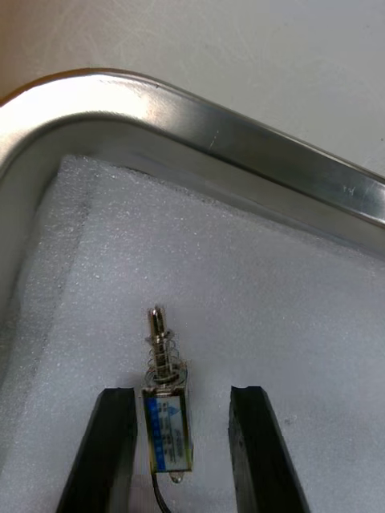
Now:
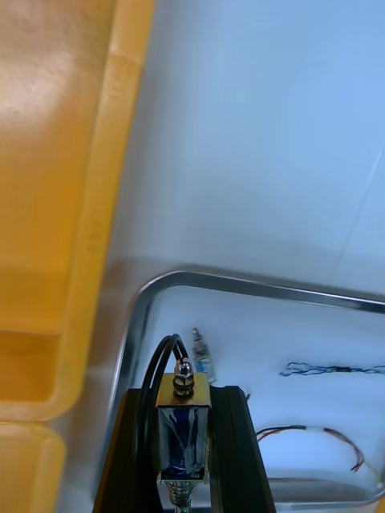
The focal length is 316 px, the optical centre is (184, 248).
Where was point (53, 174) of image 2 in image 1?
out of view
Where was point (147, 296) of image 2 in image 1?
[30, 160]
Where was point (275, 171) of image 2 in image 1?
out of view
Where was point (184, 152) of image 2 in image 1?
out of view
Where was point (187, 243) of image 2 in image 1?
[171, 74]
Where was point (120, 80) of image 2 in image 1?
out of view
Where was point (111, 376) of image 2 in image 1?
out of view
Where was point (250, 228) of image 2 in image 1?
[329, 73]
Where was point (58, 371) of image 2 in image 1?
out of view
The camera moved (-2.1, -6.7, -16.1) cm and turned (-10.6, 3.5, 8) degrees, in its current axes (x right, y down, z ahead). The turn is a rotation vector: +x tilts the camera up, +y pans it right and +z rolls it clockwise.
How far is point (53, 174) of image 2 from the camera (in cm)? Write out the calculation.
In image 1: out of view, so can't triangulate
Depth ~ 21.2 cm
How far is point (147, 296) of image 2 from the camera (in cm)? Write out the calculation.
In image 1: (30, 160)
Lens distortion: small
Corrected for the turn = (30, 160) rotated by (10.6, -3.5, -8) degrees = (-23, 115)
Shift in y = 115 - 296 = -181 px
Pixels from centre = 115 - 248 = -133 px
Depth = (focal length * move down - pixels from centre * move ahead) / shift = (316 * (-6.7) - (-133) * (-16.1)) / (-181) = (-2117.2 - 2141.3) / (-181) = -4258.5 / (-181) = 23.5 cm
